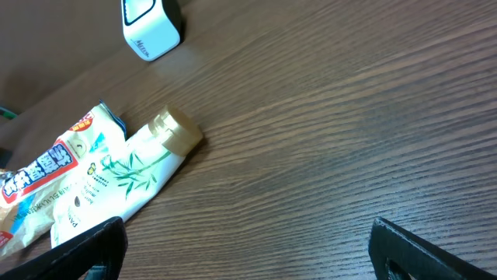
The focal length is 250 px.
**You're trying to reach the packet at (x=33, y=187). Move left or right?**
left

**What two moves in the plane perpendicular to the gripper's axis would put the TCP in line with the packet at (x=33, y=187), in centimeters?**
left by 25.4, down by 10.4

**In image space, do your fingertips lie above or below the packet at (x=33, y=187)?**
below

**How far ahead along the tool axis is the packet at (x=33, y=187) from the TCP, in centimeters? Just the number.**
17.2

